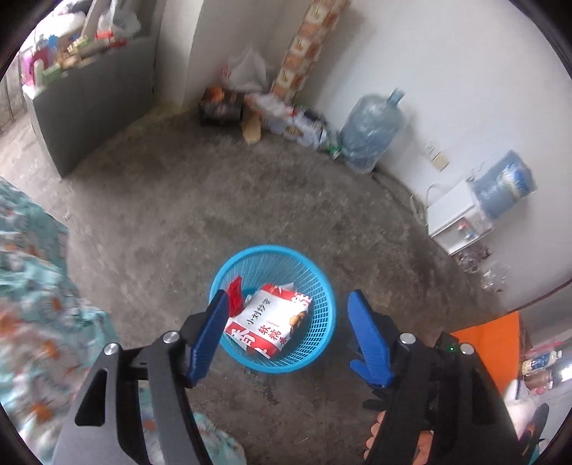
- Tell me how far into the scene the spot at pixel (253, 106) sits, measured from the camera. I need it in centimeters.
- 86.5 centimeters.
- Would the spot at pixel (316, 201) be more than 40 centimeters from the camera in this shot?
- Yes.
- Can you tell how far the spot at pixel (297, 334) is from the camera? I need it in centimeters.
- 48.8 centimeters.
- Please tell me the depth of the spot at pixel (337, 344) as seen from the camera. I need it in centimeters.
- 63.7 centimeters.
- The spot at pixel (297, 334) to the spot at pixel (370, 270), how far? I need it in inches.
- 18.3 inches.
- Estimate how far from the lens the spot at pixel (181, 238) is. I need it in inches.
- 23.9 inches.
